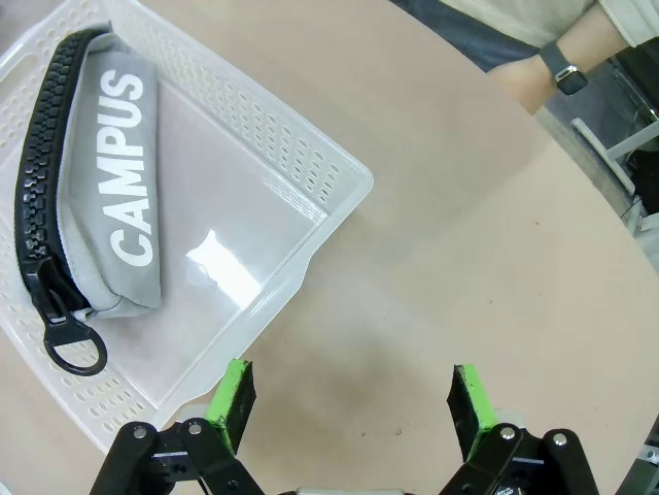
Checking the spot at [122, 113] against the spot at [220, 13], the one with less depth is the spot at [122, 113].
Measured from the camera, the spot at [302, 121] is 8.0 in away.
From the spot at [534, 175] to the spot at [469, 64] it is 5.0 in.
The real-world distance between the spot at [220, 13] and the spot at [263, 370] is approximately 12.5 in.
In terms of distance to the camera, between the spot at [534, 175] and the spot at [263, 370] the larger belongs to the spot at [534, 175].
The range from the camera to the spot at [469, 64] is 12.5 in.
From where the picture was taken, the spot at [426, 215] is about 11.1 in away.
